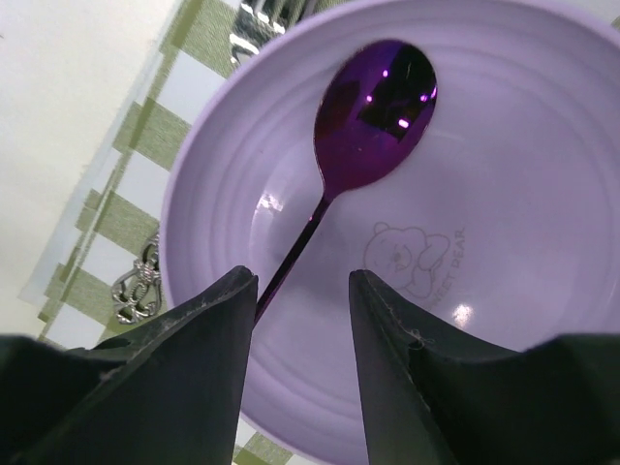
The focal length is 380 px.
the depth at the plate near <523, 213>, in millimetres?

151 mm

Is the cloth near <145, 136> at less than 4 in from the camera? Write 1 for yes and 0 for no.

0

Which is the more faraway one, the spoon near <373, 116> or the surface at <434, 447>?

the spoon near <373, 116>

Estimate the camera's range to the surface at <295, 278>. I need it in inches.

6.9 in

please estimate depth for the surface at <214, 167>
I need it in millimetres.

149 mm

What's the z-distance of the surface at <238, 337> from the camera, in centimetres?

11.7 cm

